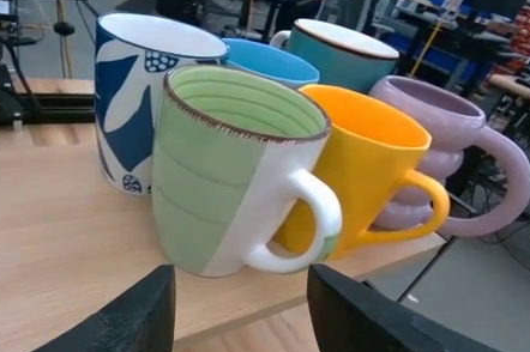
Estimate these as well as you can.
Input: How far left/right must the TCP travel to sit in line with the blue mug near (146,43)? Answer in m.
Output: 0.047 m left
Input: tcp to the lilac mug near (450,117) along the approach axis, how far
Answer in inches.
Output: roughly 6.9 in
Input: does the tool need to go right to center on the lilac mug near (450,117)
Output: yes
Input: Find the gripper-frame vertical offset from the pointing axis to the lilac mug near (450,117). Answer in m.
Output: 0.023 m up
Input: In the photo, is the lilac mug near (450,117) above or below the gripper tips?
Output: above
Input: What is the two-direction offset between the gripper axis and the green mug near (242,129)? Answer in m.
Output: 0.004 m right, 0.030 m up
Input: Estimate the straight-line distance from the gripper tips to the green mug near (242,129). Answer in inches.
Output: roughly 3.1 in
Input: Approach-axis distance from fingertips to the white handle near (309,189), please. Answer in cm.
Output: roughly 7.8 cm
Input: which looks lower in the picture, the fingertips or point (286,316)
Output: point (286,316)
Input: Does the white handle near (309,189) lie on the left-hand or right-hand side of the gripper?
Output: right
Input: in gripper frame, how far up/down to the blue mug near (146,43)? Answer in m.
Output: 0.068 m up
